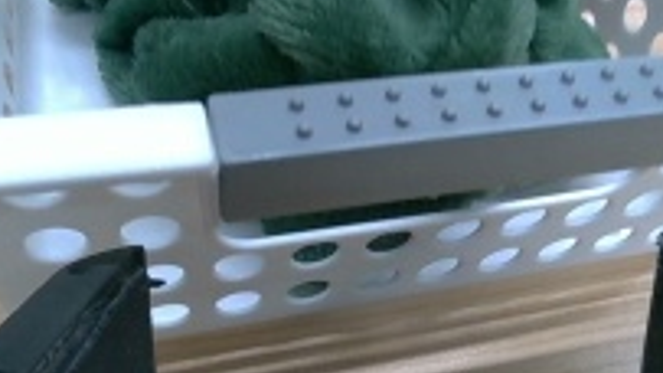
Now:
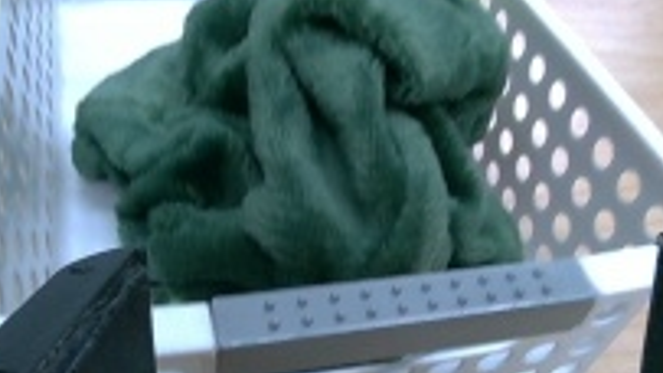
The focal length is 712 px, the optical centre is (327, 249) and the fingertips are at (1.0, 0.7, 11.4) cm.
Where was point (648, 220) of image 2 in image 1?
out of view
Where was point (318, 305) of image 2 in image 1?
[369, 105]
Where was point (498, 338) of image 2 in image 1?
[617, 166]
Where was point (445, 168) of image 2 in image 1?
out of view
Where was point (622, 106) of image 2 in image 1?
out of view
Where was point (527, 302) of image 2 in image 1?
out of view
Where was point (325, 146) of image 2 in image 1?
out of view
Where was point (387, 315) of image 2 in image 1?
[471, 120]
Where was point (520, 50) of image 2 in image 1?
out of view
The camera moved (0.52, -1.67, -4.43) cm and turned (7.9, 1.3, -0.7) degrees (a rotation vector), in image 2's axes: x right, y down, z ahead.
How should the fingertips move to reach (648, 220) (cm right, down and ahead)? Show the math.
Match in image 1: out of view, so can't triangulate
Depth by eye ≈ 19.0 cm
Right of the camera = (x − centre x) × depth ÷ focal length = (648 − 327) × 19.0 ÷ 712 = 8.6 cm
Down from the camera = (y − centre y) × depth ÷ focal length = (220 − 249) × 19.0 ÷ 712 = -0.8 cm
Offset = (right, down, depth) − fingertips = (8.6, -0.8, 19.0) − (1.0, 0.7, 11.4) = (7.6, -1.5, 7.6) cm
Between the fingers? no
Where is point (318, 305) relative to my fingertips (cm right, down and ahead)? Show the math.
Match in image 1: (369, 105)
Lens distortion: small
Corrected for the turn = (369, 105) rotated by (-7.9, -1.3, 0.7) degrees = (353, 206)
Disparity in y = 206 − 305 = -99 px
Pixels from centre = 206 − 249 = -43 px
Depth = (focal length × move down − pixels from centre × move ahead) ÷ disparity = (712 × (-1.67) − (-43) × (-4.43)) ÷ (-99) = (-1189.04 − 190.49) ÷ (-99) = -1379.53 ÷ (-99) = 13.9 cm
Right of the camera = (x − centre x) × depth ÷ focal length = (318 − 327) × 13.9 ÷ 712 = -0.2 cm
Down from the camera = (y − centre y) × depth ÷ focal length = (305 − 249) × 13.9 ÷ 712 = 1.1 cm
Offset = (right, down, depth) − fingertips = (-0.2, 1.1, 13.9) − (1.0, 0.7, 11.4) = (-1.2, 0.4, 2.5) cm
Between the fingers? no
